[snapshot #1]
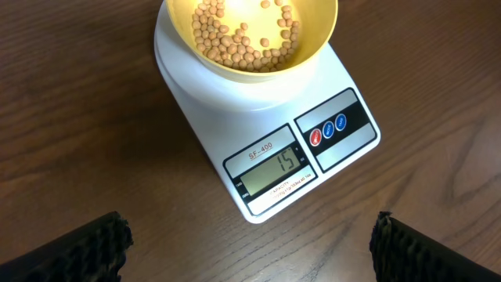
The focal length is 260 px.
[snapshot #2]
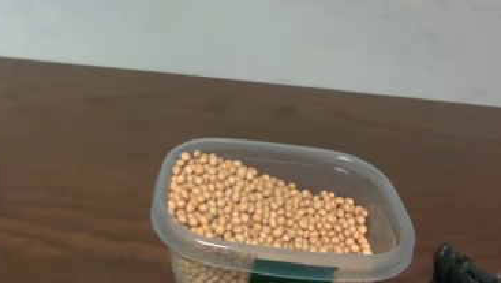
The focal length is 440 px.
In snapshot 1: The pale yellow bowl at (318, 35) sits 18.8 centimeters from the camera.
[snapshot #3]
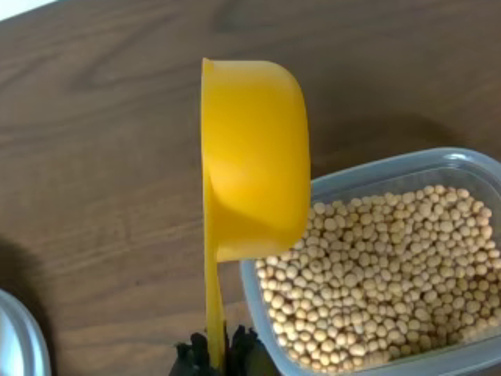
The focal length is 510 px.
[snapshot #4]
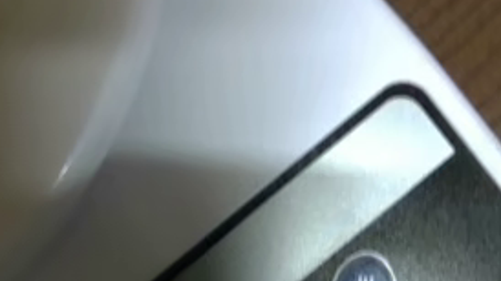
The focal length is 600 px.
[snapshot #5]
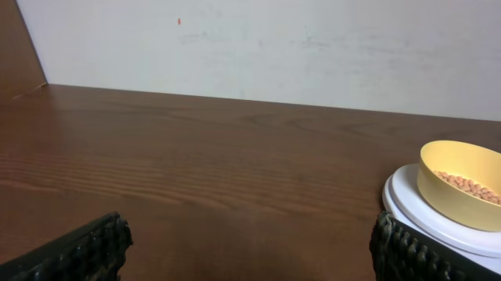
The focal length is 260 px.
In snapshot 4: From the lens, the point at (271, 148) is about 9.3 centimeters away.
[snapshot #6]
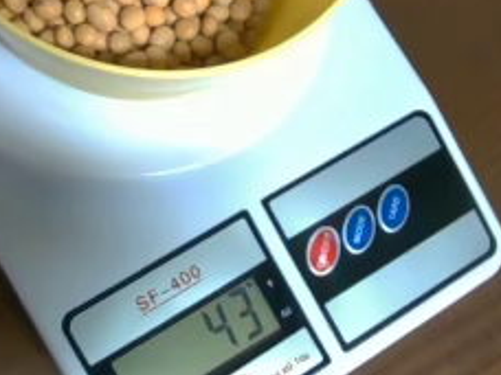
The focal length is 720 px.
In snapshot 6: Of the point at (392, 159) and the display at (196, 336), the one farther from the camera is the point at (392, 159).
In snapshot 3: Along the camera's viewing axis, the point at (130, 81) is 43.6 centimeters out.
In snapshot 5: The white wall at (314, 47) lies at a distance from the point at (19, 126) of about 59.0 centimeters.
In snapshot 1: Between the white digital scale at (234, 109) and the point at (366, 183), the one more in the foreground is the white digital scale at (234, 109).
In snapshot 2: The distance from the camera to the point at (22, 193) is 35.5 centimeters.
